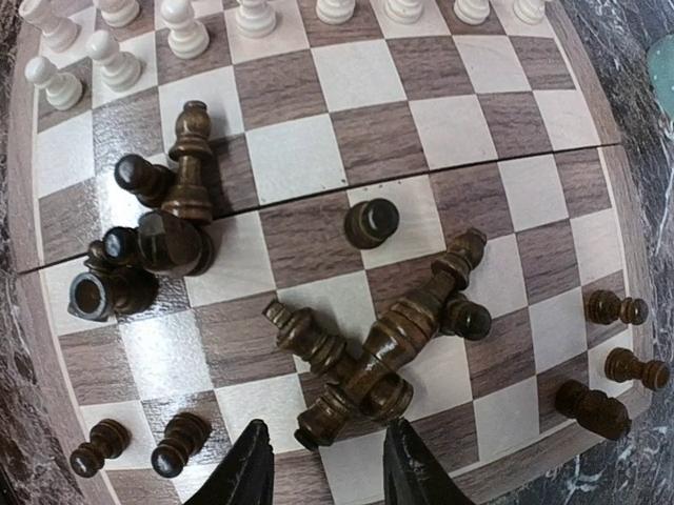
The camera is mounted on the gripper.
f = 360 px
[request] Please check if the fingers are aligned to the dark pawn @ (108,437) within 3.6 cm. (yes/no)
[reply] no
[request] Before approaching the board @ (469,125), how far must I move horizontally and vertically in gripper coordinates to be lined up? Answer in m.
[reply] right by 0.054, then up by 0.077
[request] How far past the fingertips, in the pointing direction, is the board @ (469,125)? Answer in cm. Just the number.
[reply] 7.4
